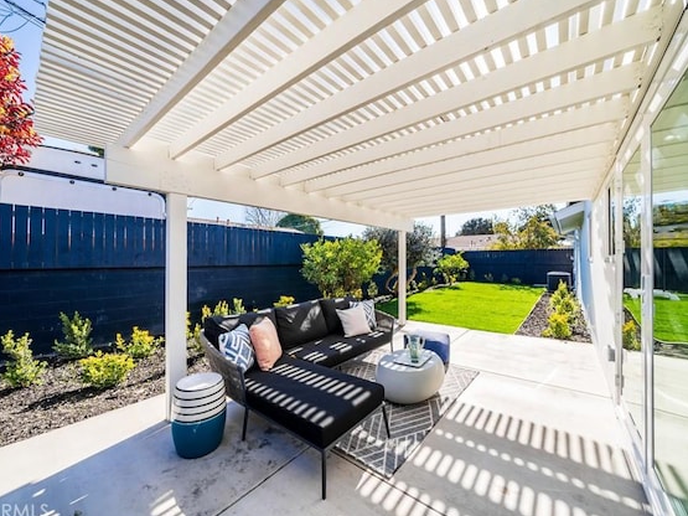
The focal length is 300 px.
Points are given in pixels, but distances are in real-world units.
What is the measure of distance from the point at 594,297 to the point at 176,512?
6829mm

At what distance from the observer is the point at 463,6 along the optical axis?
1594mm

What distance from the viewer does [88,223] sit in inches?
182

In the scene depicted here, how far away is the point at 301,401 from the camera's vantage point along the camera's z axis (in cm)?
268

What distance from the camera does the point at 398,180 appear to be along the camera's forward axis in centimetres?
430

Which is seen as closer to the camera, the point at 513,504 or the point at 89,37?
the point at 89,37

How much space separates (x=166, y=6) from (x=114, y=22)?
0.35 metres

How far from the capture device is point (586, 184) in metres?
4.66

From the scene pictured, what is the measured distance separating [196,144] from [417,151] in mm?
2321

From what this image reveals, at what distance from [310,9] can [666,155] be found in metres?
2.29

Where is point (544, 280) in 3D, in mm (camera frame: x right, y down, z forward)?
(10063, 1167, 15594)

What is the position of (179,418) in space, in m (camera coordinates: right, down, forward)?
(-1.43, 1.39, 2.59)

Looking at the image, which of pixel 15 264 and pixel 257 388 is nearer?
pixel 257 388

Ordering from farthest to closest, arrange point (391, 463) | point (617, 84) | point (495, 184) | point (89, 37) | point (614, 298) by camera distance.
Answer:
point (495, 184) > point (614, 298) > point (391, 463) > point (617, 84) > point (89, 37)

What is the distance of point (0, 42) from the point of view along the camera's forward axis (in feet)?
8.53

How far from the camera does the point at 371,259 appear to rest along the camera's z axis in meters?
8.39

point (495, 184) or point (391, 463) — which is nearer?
point (391, 463)

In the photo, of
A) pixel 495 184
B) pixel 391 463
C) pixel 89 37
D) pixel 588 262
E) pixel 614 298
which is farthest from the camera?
pixel 588 262

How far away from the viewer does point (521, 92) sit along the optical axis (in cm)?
240

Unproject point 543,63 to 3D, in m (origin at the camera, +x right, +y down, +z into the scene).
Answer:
(1.20, -1.17, 1.87)

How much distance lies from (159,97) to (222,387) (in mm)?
2489

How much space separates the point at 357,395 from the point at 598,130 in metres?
3.30

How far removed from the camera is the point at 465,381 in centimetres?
422
